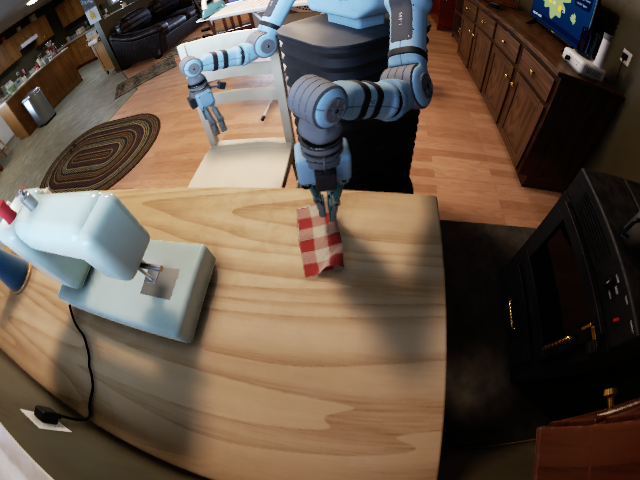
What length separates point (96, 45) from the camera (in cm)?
325.7

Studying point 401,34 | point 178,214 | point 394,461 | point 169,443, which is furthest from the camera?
point 178,214

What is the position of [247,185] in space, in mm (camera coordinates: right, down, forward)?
(-277, -208, 1084)

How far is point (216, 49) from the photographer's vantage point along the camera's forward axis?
2.949 feet

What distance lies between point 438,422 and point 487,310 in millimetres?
975

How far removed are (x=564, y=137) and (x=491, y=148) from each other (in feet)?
1.98

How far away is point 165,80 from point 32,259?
3.54m

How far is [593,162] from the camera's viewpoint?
1.15 meters

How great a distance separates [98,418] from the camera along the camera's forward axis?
15.33 inches

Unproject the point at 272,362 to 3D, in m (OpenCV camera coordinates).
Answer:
(-0.077, 0.199, 0.445)

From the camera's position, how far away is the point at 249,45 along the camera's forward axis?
0.74 metres

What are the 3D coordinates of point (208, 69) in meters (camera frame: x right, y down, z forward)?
(-0.329, -0.503, 0.723)

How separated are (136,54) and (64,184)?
9.324 feet

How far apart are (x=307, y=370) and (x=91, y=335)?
0.49m

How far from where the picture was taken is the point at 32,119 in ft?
10.65

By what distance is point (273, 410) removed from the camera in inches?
15.84

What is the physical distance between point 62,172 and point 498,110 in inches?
158.25

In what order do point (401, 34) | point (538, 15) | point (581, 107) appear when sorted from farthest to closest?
1. point (538, 15)
2. point (581, 107)
3. point (401, 34)

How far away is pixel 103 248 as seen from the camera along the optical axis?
0.30 metres

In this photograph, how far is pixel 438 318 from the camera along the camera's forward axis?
455mm

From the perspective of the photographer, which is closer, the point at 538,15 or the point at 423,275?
the point at 423,275

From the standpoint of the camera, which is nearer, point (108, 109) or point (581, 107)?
point (581, 107)

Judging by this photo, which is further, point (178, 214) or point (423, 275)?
point (178, 214)
